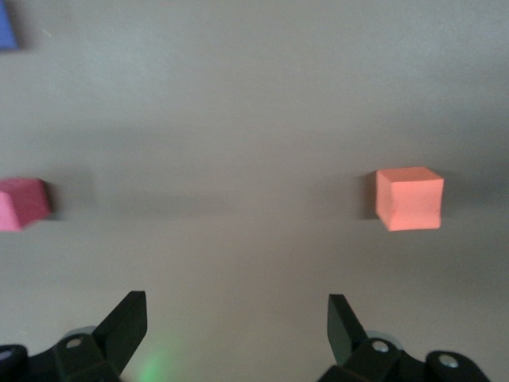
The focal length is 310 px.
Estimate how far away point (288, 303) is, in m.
0.49
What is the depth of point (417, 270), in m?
0.45
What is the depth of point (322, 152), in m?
0.41
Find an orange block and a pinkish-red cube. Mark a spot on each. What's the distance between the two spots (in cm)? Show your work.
Orange block: pixel (409, 192), depth ~ 35.5 cm
Pinkish-red cube: pixel (24, 200), depth ~ 43.4 cm
Difference in the image plane ~ 50.7 cm
Depth difference = 43.4 - 35.5 = 7.9 cm
Distance = sqrt(difference in the image plane**2 + depth difference**2) = sqrt(50.7**2 + 7.9**2) = 51.3 cm
